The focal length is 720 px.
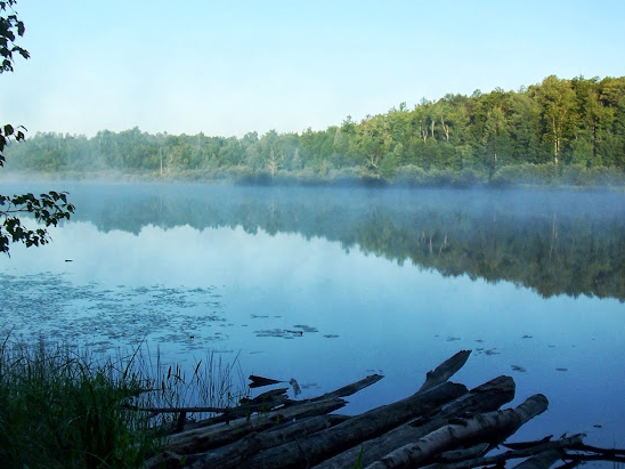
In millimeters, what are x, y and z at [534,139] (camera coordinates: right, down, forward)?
(19098, -8149, 61316)

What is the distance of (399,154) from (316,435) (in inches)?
2505

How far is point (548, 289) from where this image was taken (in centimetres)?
1313

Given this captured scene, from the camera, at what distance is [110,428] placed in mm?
4277

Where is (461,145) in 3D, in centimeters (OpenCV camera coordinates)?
(1388, -829, 6658)

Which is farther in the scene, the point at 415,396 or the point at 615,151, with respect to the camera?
the point at 615,151

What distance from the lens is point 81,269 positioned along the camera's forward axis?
47.4 feet

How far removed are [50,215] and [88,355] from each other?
3.03 metres

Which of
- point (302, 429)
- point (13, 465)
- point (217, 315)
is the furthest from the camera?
point (217, 315)

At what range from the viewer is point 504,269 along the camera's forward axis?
15604 mm

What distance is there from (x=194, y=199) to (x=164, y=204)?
26.1ft

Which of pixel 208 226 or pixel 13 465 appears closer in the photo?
pixel 13 465

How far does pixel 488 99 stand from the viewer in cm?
6778

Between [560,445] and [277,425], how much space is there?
6.76 ft

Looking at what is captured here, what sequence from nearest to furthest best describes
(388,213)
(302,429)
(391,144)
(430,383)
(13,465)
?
(13,465) → (302,429) → (430,383) → (388,213) → (391,144)

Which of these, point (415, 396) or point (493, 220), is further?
point (493, 220)

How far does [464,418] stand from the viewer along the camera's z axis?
5.22 m

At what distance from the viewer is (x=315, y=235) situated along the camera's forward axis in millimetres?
22821

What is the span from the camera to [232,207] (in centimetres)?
3856

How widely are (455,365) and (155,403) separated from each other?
2852mm

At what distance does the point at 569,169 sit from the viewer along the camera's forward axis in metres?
57.9

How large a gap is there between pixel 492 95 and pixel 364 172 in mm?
14391

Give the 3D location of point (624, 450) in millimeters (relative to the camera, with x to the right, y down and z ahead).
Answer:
(2313, 1598, 5223)
